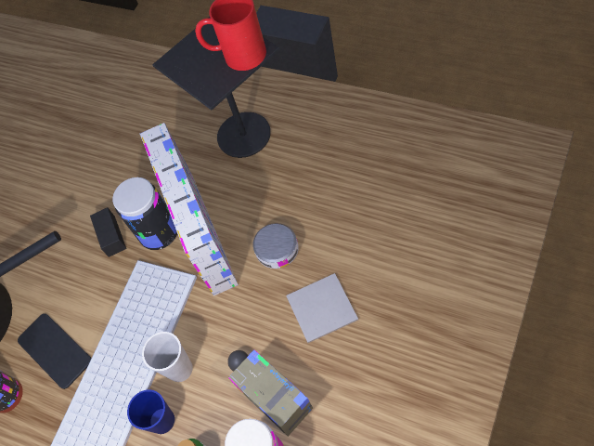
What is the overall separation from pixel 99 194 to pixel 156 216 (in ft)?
0.81

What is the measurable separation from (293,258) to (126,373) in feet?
1.24

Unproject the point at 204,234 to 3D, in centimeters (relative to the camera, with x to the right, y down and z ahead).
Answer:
(-15.7, 2.0, 114.8)

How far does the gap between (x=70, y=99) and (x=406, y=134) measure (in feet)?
2.63

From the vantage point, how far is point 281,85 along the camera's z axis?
1.53m

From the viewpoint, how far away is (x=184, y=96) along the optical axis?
1559 millimetres

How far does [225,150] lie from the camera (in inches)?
57.38

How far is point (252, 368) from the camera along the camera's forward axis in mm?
1148

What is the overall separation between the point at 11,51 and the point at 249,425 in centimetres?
120.0

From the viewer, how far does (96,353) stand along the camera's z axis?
49.94 inches

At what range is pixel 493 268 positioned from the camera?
1.25 metres

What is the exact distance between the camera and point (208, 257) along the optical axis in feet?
3.88

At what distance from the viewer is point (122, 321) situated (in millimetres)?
1288

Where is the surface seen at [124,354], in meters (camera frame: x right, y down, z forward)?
(-0.320, 0.244, 1.256)

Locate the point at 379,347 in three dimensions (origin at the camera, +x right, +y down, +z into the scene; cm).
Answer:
(14.5, 22.1, 120.8)

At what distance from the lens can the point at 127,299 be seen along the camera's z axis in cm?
131.3

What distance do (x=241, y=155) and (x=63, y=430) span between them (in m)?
0.64
